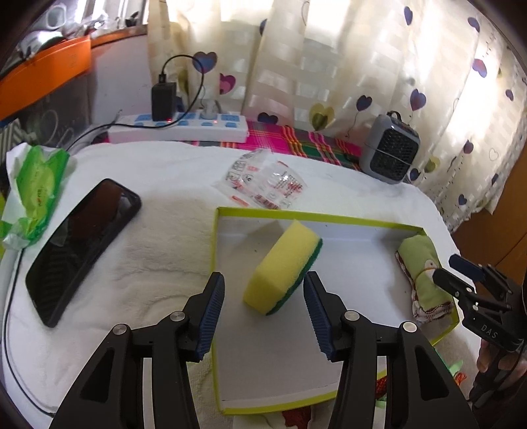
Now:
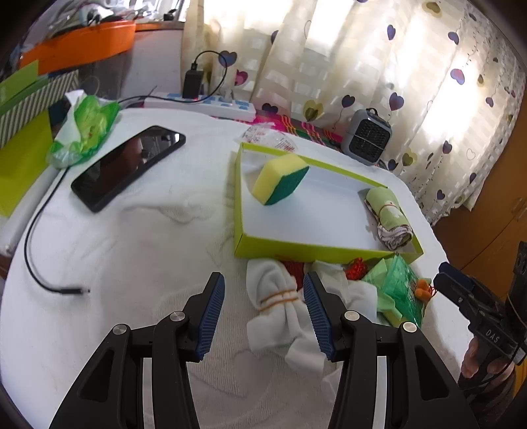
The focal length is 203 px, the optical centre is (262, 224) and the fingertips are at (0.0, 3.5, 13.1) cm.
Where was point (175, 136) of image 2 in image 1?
[125, 200]
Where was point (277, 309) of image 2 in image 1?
out of view
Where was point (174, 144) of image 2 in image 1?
[128, 210]
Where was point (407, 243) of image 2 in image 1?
[444, 316]
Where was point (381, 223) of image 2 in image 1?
[417, 295]
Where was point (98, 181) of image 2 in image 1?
[50, 276]
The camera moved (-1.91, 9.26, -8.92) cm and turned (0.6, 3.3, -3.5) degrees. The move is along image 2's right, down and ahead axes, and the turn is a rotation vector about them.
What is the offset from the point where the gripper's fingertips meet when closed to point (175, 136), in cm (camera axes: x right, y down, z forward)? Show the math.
In image 1: (125, 200)
Lens distortion: too large to triangulate
Depth by eye ≈ 25.1 cm
Right of the camera ≈ -12.4 cm
Down from the camera ≈ -12.5 cm
From the fingertips = (right, down, depth) - fingertips = (-12.4, -12.5, 25.1) - (0.0, 3.5, 13.1) = (-12.4, -16.0, 12.0) cm
Between the fingers? no
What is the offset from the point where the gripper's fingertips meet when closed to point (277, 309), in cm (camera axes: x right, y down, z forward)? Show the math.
In image 1: out of view, so can't triangulate
Depth by eye ≈ 14.2 cm
Right of the camera ≈ 1.1 cm
Down from the camera ≈ 6.4 cm
From the fingertips = (right, down, depth) - fingertips = (1.1, 6.4, 14.2) - (0.0, 3.5, 13.1) = (1.1, 2.9, 1.1) cm
Between the fingers? no
